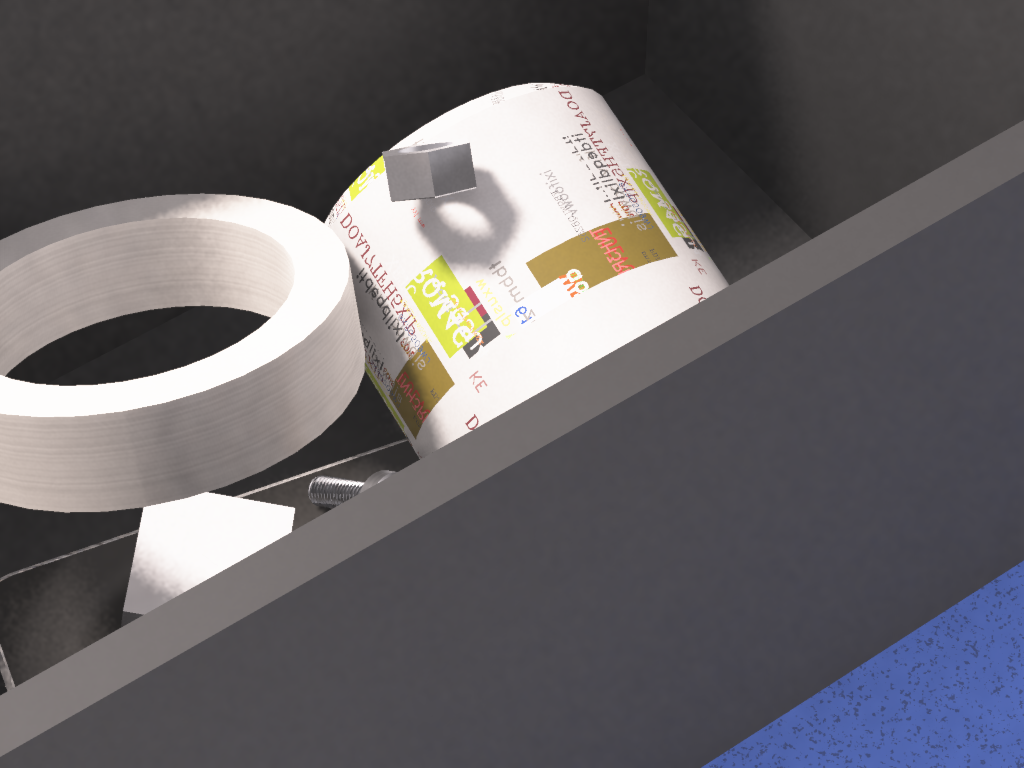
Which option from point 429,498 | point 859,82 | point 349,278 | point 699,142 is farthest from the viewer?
point 699,142

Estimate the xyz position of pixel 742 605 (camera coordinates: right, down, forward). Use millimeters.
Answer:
(51, 49, 556)

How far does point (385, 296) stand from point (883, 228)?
0.456 feet

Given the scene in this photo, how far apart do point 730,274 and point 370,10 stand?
126mm

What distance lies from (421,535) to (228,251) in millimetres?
168

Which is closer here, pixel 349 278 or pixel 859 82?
pixel 349 278

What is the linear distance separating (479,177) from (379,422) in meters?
0.111

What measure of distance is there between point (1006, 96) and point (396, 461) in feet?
0.585

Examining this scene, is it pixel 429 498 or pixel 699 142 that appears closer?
pixel 429 498

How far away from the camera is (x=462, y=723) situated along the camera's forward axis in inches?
20.18

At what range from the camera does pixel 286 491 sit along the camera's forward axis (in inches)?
25.28

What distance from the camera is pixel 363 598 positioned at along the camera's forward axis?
45.4cm

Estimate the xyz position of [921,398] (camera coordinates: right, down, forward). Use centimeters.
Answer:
(8.7, 0.3, 53.8)

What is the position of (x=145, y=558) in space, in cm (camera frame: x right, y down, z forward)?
(-8.4, 4.0, 58.1)

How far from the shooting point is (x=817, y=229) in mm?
698

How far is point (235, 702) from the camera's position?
0.452m

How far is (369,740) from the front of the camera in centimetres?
49.3

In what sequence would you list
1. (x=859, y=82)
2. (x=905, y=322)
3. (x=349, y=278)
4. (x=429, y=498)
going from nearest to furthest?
(x=429, y=498), (x=905, y=322), (x=349, y=278), (x=859, y=82)

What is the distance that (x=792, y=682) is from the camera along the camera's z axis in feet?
1.984

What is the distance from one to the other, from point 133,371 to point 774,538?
0.210 meters

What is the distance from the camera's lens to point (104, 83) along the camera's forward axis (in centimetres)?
60.8

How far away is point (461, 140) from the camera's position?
1.855ft
